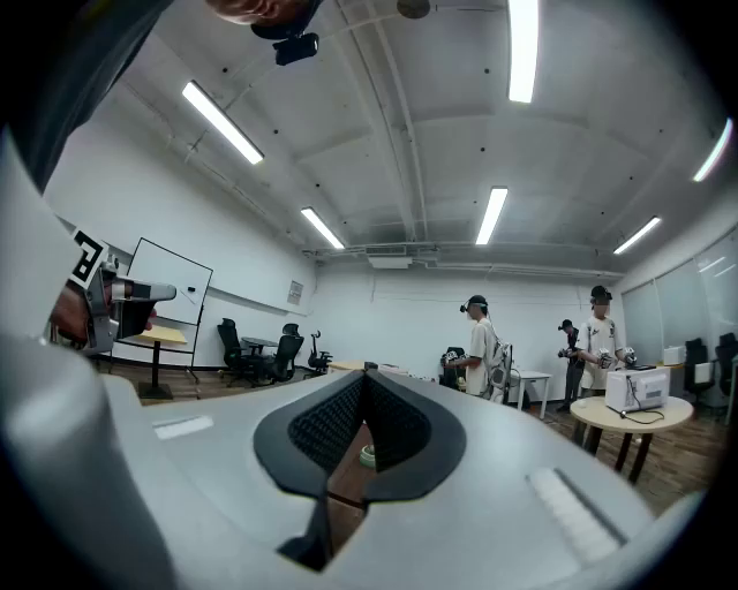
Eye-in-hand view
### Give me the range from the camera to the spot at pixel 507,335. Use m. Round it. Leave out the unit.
3.0

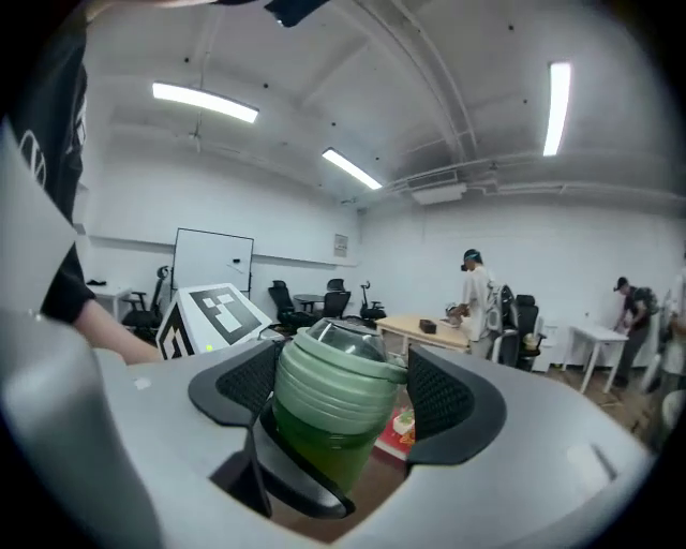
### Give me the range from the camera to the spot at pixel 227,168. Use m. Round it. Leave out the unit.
2.3

